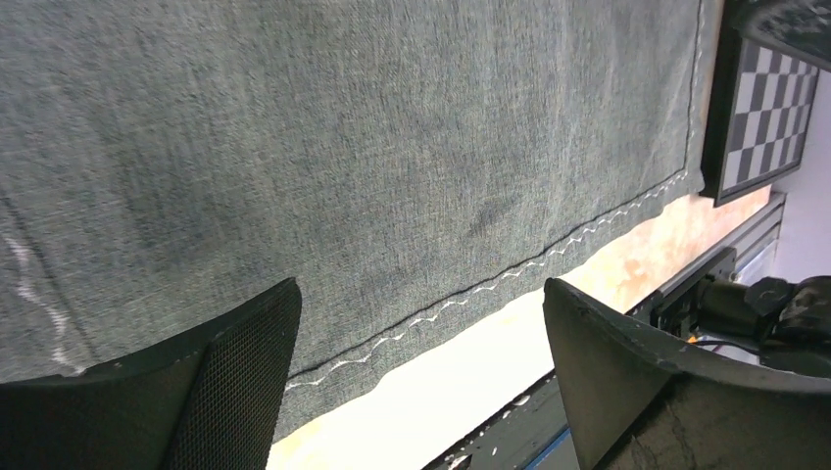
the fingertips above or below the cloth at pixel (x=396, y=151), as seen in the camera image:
below
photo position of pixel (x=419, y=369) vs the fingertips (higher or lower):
lower
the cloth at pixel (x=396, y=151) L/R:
left
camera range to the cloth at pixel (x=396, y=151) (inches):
7.6
